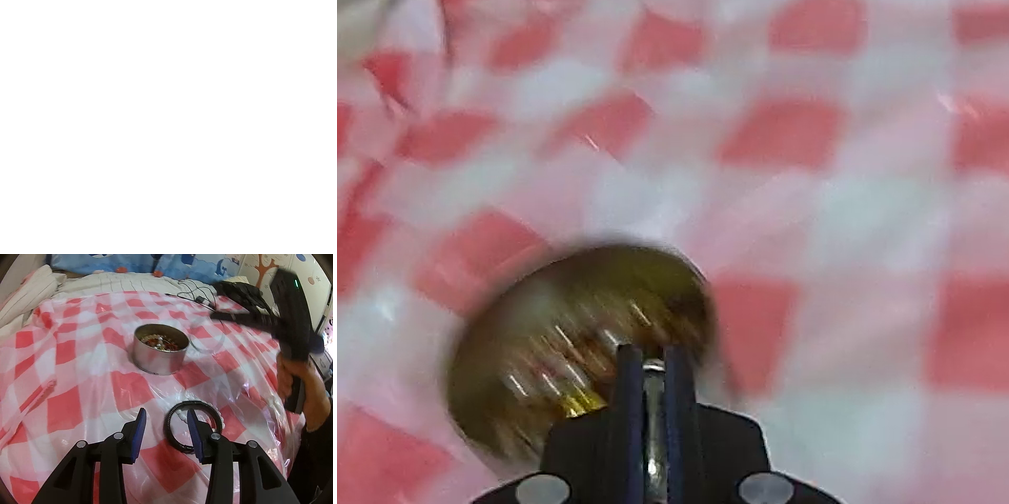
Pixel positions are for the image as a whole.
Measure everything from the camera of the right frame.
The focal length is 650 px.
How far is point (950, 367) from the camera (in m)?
0.192
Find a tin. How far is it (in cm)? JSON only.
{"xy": [545, 345], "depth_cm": 24.3}
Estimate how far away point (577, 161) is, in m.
0.320
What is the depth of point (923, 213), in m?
0.250
